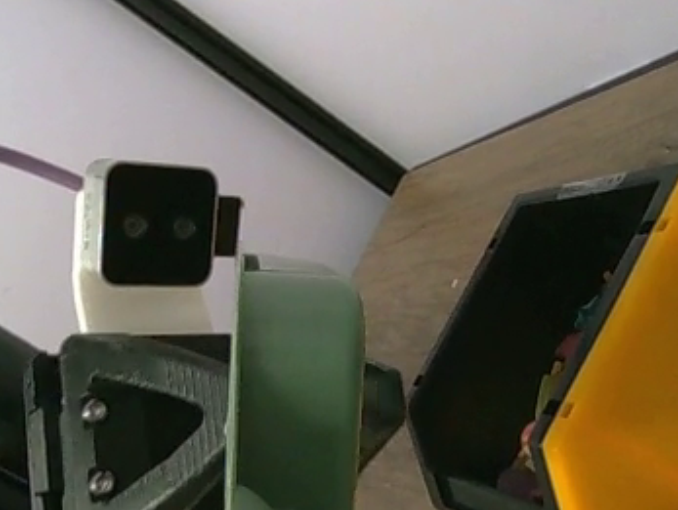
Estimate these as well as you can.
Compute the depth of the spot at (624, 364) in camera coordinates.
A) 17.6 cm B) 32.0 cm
B
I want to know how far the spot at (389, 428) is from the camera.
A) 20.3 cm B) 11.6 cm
A
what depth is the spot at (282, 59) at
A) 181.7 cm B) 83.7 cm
B
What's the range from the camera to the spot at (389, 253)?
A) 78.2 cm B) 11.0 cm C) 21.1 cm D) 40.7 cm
A
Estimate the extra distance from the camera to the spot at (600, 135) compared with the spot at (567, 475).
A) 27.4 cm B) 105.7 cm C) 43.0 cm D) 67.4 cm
A
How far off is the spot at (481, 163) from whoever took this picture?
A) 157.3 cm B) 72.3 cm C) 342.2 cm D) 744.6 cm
B
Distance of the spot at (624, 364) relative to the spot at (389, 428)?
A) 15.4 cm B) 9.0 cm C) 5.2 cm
A
